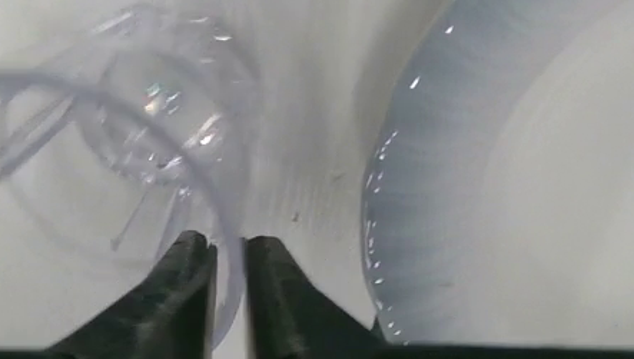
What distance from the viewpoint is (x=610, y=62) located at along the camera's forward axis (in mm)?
186

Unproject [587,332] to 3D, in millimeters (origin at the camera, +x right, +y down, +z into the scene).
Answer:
(91, 52, 224)

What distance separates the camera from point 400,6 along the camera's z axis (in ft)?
0.622

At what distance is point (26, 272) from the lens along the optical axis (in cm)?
25.2

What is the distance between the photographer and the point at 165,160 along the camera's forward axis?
0.217 metres

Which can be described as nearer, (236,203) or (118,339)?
(118,339)

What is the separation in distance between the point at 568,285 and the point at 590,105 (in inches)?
2.54

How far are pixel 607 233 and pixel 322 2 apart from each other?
0.119 m

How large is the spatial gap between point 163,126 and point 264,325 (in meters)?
0.135

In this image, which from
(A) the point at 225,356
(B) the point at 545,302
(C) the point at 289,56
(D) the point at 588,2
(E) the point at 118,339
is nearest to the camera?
(E) the point at 118,339

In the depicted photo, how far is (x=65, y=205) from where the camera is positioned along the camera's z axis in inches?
9.19

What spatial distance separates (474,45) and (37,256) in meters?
0.189

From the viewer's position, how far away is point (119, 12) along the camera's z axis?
7.70 inches

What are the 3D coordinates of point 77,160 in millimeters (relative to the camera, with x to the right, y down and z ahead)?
(-90, -7, 222)

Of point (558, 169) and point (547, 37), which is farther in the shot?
point (558, 169)

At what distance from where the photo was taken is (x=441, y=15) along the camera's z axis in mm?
160

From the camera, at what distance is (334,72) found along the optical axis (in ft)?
0.658
